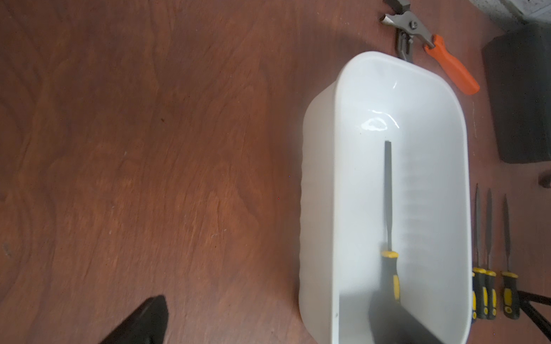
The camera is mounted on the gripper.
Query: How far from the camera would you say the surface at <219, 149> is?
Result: 20.1 cm.
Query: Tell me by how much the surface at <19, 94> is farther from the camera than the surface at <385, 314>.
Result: 6.2 cm.
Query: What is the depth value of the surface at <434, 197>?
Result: 25.6 cm.
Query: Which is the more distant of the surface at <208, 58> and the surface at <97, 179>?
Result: The surface at <208, 58>.
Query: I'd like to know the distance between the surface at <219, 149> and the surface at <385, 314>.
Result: 15.8 cm.
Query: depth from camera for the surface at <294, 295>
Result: 22.4 cm.
